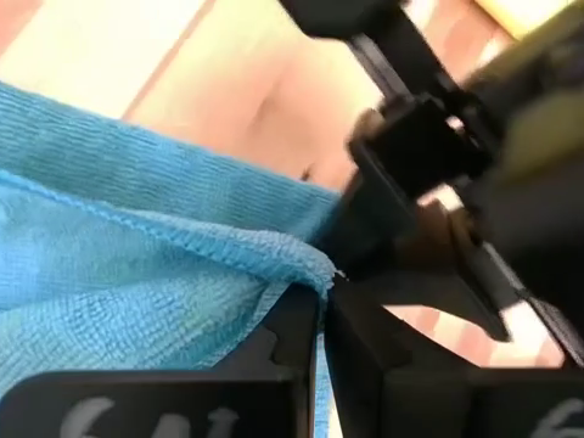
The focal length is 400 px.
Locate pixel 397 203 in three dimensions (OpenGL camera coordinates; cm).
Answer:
(2.9, 0.4, -10.8)

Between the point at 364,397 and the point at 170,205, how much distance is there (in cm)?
11.3

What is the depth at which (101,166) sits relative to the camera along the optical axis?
0.147m

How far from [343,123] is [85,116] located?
0.362ft

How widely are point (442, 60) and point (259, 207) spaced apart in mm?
129

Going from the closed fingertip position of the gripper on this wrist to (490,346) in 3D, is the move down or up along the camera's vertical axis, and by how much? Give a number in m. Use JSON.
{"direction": "down", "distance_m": 0.049}

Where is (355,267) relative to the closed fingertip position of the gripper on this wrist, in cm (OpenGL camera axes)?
(1.5, 0.4, -2.4)

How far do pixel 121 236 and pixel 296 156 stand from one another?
82 mm

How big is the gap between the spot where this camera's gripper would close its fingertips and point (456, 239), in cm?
4.7

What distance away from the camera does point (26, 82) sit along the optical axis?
0.139 meters

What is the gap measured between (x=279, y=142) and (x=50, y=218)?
0.310 ft

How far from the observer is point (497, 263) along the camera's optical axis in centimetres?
11.2

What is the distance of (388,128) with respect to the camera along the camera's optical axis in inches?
4.14

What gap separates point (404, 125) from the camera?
0.104 meters

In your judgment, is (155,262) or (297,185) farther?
(297,185)

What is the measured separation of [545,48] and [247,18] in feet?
0.394

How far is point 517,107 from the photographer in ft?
0.316

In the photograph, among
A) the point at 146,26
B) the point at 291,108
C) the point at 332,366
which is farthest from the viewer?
the point at 291,108

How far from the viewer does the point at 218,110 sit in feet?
0.541

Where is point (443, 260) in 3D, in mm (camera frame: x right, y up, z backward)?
(45, -12, -118)

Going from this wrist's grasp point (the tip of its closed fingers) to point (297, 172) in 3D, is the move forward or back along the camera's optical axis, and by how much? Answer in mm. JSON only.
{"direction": "forward", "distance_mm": 68}

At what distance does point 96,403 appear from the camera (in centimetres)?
3.4

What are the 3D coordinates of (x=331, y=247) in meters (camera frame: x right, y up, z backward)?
(0.013, -0.010, -0.135)

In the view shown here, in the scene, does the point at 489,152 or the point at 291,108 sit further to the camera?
the point at 291,108

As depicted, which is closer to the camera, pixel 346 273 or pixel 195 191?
pixel 346 273

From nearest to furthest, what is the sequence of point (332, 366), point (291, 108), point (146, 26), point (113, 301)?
point (332, 366) → point (113, 301) → point (146, 26) → point (291, 108)

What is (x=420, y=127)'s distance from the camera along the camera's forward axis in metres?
0.104
